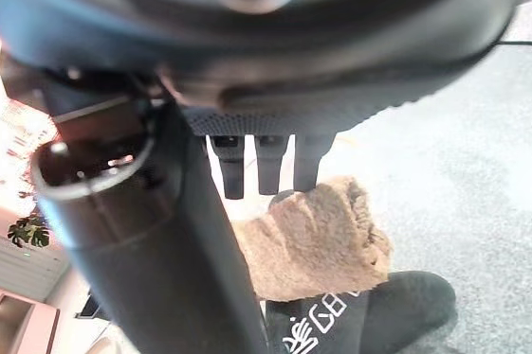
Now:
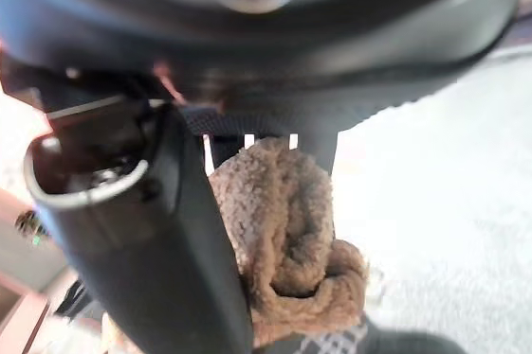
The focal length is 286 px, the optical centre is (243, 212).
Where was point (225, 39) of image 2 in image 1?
on the gripper
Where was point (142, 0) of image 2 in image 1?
on the gripper
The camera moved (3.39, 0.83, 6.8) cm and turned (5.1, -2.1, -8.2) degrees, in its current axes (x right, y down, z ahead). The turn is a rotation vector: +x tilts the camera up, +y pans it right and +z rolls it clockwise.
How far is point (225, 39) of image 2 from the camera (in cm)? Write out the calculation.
In image 1: it moves with the camera, so can't triangulate
Depth by eye: about 4.3 cm
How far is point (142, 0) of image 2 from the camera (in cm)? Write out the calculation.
In image 1: it moves with the camera, so can't triangulate
Depth by eye: about 3.9 cm
